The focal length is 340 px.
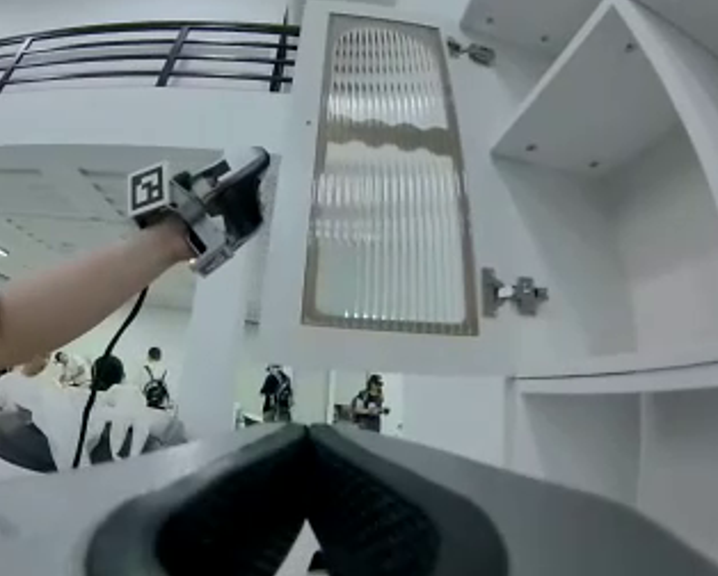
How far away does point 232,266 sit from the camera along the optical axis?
1.55m

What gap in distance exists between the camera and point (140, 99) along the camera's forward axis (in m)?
1.67

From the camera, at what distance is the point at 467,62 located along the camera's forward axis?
539 millimetres

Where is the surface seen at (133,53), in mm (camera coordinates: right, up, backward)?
(-1672, 1775, -1922)

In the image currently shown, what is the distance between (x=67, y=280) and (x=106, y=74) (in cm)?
264.8

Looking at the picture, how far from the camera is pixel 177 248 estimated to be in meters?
0.39

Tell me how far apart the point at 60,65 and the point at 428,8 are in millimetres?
2792

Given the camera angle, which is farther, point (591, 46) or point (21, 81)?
point (21, 81)

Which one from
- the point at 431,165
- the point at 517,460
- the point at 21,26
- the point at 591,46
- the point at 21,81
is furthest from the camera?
the point at 21,26

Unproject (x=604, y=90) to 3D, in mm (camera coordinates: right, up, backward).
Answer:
(309, 230, -346)

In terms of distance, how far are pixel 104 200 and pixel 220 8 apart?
2139 millimetres

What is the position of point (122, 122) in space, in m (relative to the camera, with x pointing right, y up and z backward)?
(-1.402, 0.985, -1.626)

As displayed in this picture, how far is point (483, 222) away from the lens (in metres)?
0.46

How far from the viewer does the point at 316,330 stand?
1.262 ft

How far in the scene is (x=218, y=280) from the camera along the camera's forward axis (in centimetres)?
152.3

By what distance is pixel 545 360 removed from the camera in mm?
426

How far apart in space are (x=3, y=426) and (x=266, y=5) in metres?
3.59

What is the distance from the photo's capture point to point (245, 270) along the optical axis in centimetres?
156.2

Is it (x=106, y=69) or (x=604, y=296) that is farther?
(x=106, y=69)

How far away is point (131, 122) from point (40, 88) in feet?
4.24

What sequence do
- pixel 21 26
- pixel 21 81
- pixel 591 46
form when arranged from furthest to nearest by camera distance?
pixel 21 26 > pixel 21 81 > pixel 591 46

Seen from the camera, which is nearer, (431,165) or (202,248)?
(202,248)

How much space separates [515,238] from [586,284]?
0.434 feet
